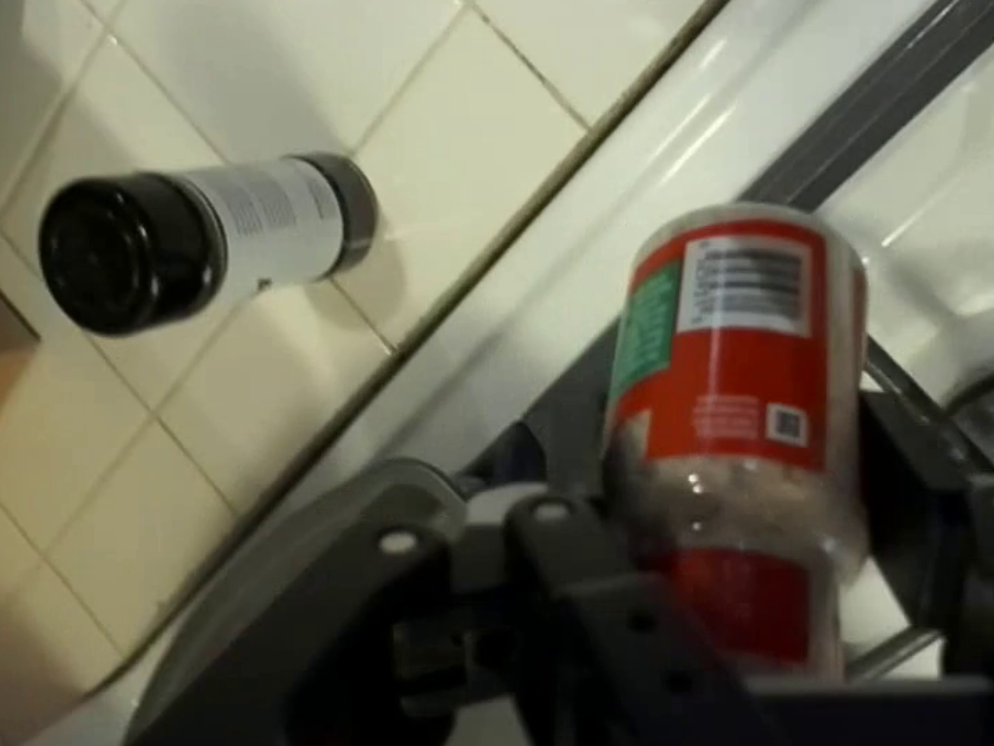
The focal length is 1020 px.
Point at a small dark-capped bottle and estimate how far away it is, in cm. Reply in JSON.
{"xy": [165, 244], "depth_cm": 27.4}
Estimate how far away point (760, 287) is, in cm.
16.4
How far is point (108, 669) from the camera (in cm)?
48.5
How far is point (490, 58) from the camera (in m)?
0.334
